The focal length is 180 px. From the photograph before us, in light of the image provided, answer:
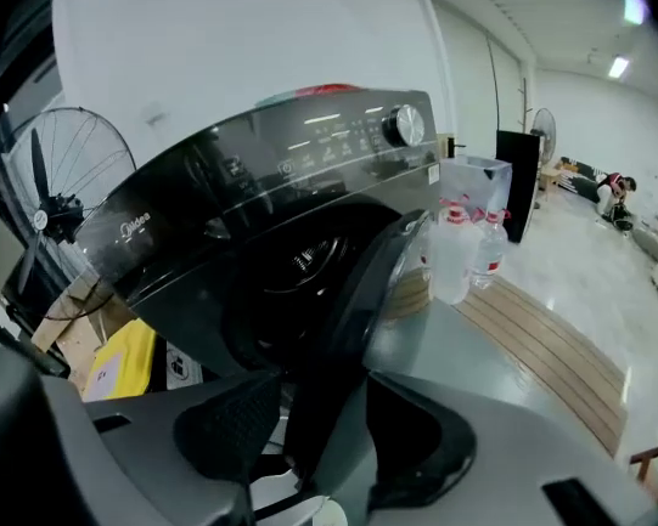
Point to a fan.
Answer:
(67, 175)

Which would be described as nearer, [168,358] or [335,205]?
[335,205]

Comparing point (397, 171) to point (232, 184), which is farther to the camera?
point (397, 171)

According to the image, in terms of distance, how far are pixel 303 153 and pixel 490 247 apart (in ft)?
3.789

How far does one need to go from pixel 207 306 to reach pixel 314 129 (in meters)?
0.269

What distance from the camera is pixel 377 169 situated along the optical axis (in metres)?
0.249

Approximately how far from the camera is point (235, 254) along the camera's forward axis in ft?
0.700

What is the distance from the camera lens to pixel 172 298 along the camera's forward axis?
20.0cm

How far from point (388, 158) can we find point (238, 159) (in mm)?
201

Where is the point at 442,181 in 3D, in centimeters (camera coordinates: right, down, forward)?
(83.6, -61.9, 121.4)

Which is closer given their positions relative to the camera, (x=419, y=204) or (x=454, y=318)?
(x=419, y=204)

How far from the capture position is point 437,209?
36.3 cm

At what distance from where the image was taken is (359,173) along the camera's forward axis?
0.238 metres

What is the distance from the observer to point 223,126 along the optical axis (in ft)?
0.494

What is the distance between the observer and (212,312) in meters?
0.234

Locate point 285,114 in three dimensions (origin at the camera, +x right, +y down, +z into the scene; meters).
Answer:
(-0.045, -0.162, 0.171)

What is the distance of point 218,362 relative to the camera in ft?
0.930
